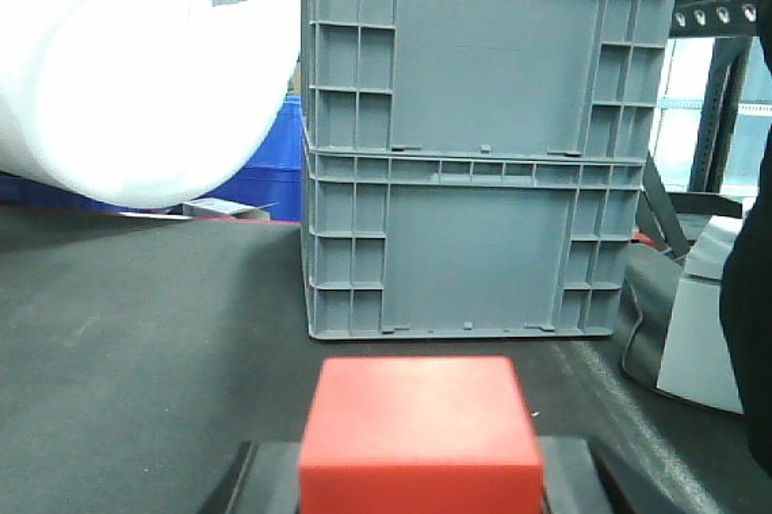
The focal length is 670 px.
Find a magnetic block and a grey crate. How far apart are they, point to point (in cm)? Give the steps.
Magnetic block: pixel (419, 461), depth ≈ 8.3 cm
Grey crate: pixel (451, 176), depth ≈ 80.0 cm
Gap in the image plane ≈ 17.5 cm
Depth gap = 80.0 - 8.3 = 71.7 cm
Distance = √(gap in the image plane² + depth gap²) = √(17.5² + 71.7²) = 73.8 cm
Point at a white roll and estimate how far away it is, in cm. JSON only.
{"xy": [115, 94], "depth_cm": 114.4}
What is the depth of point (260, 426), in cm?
64.3
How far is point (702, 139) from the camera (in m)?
2.291
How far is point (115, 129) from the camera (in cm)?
116.0
